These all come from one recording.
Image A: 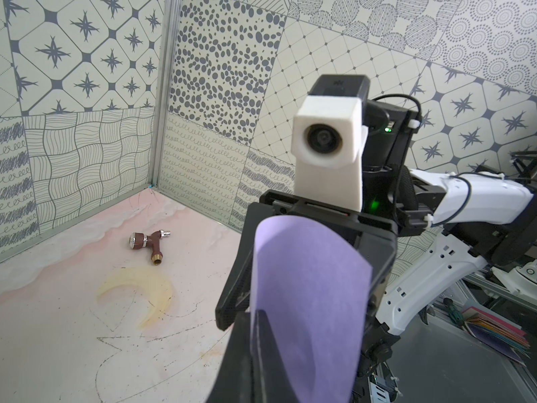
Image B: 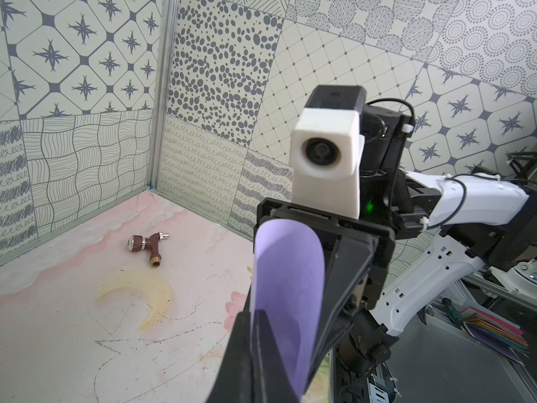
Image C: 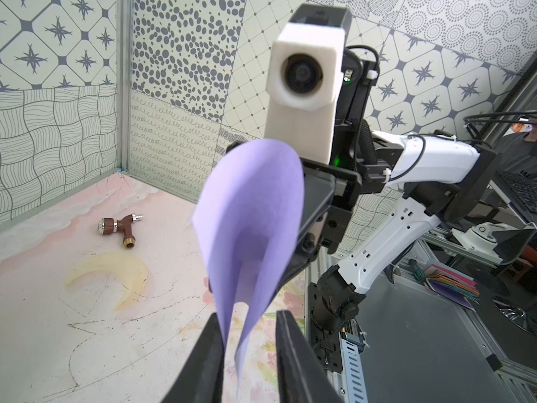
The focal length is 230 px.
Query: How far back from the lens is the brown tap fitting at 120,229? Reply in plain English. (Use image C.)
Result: It's roughly 554 millimeters from the lens.
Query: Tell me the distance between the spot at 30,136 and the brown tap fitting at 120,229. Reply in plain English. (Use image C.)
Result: Estimated: 281 millimeters.
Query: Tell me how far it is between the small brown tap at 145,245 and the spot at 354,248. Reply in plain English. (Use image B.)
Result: About 579 millimeters.
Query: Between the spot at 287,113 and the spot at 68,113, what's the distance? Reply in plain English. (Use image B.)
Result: About 550 millimeters, straight-line.
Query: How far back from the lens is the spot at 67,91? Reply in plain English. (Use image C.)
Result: Roughly 528 millimeters from the viewpoint.
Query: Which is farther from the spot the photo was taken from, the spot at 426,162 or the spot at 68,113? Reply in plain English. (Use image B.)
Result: The spot at 426,162.
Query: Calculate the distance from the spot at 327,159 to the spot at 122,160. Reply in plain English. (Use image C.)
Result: They're about 880 millimeters apart.
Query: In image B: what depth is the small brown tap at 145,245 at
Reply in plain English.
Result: The depth is 576 millimeters.
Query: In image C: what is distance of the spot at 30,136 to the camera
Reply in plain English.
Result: Its depth is about 476 millimeters.
